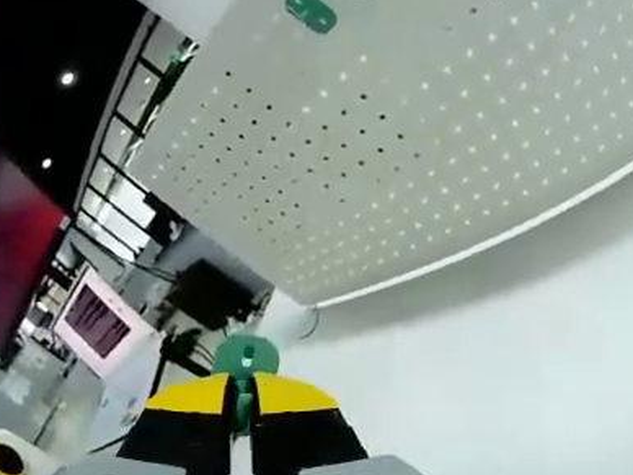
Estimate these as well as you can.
> which one is more distant pixel (208, 10) or pixel (163, 108)
The more distant is pixel (208, 10).
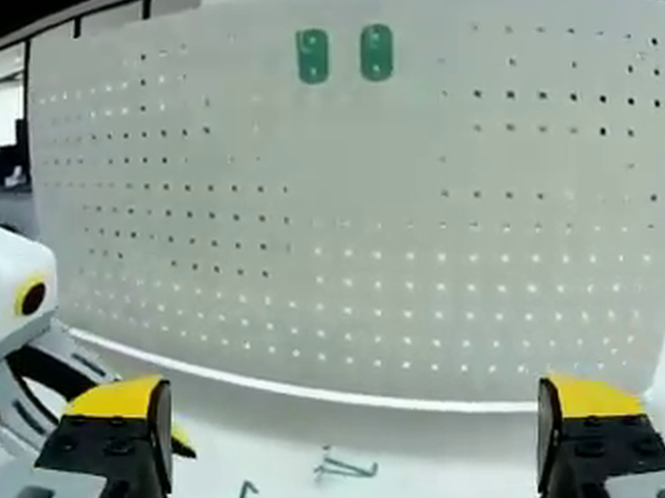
> which one is more distant pixel (317, 192) or pixel (158, 230)
The more distant is pixel (158, 230).
